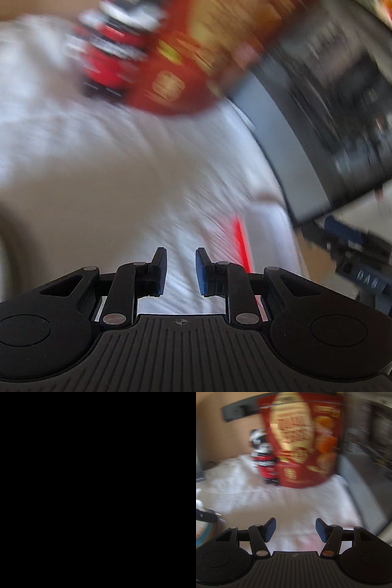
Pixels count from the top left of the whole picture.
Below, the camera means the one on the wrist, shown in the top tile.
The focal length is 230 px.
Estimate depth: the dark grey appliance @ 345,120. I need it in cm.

30.3 cm

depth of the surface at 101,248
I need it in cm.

25.4 cm

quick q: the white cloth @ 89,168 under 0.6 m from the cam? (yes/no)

yes

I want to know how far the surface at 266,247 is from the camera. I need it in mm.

395 mm

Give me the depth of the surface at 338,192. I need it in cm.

32.6 cm

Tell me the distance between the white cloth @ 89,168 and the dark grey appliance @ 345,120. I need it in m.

0.414 m

